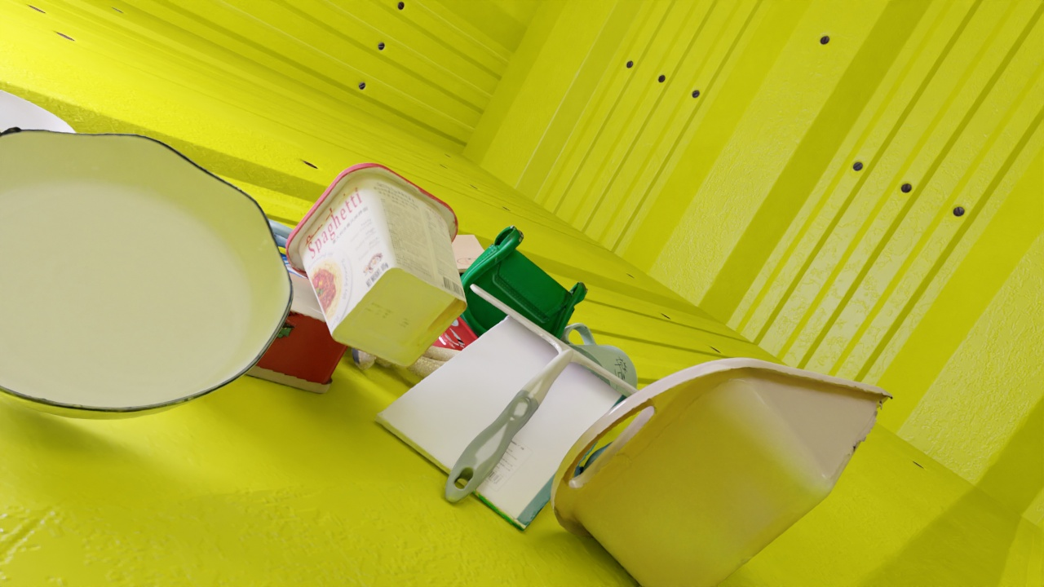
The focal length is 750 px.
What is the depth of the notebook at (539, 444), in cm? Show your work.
Opposite edges: (388, 404), (536, 516)
Real size ≈ 16.3 cm
Size in pixels = √((536 - 388)² + (516 - 404)²) = 186 px
Distance = focal length · real size / size in pixels = 750 · 16.3 / 186 = 65.7 cm
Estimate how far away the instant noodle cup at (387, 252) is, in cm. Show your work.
Opposite edges: (312, 207), (453, 322)
Real size ≈ 14.1 cm
Size in pixels = √((453 - 312)² + (322 - 207)²) = 182 px
Distance = focal length · real size / size in pixels = 750 · 14.1 / 182 = 58.1 cm
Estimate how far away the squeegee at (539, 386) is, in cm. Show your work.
Opposite edges: (472, 284), (470, 493)
Real size ≈ 17.7 cm
Size in pixels = √((472 - 470)² + (493 - 284)²) = 209 px
Distance = focal length · real size / size in pixels = 750 · 17.7 / 209 = 63.5 cm
